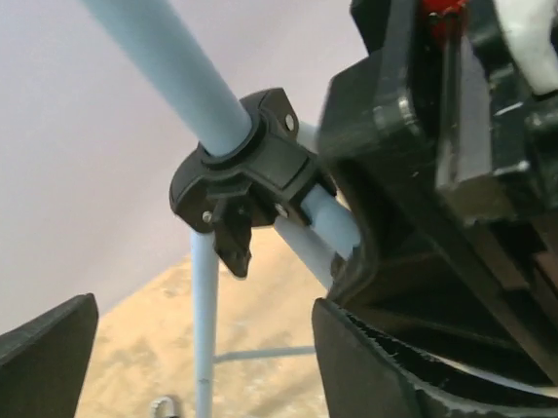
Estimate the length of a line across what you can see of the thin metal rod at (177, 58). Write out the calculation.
Real size ≈ 1.9 cm
Edges: (150, 81), (197, 42)
Apparent size = sqrt((197 - 150)^2 + (81 - 42)^2) = 61 px
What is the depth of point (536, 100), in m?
0.054
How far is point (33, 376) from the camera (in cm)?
9.8
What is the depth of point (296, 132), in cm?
16.5
